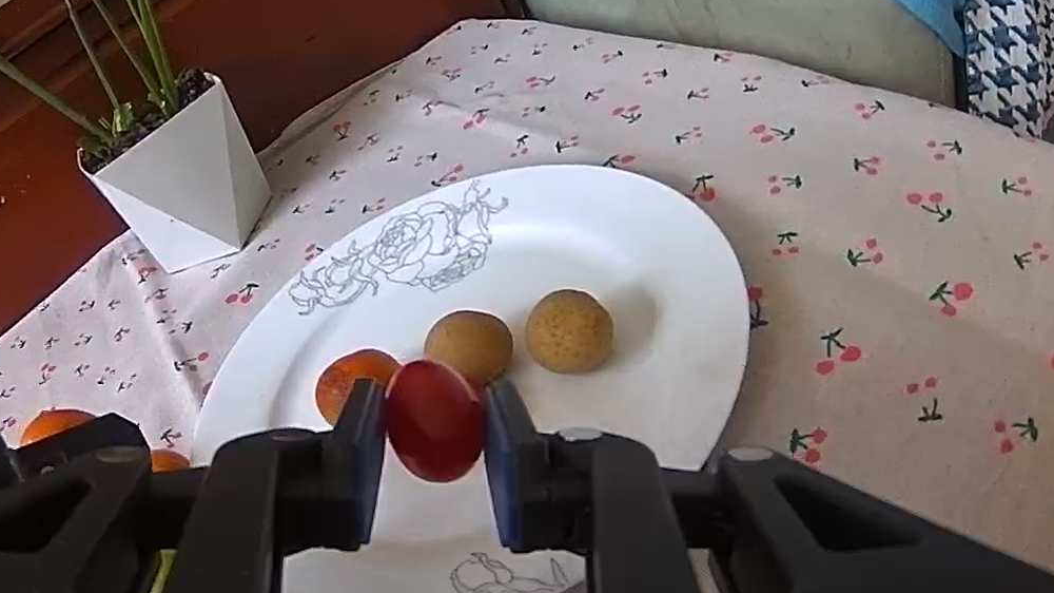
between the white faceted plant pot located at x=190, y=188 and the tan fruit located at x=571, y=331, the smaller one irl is the tan fruit.
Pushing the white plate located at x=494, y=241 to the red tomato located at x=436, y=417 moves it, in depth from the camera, closer
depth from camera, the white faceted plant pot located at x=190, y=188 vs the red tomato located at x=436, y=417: farther
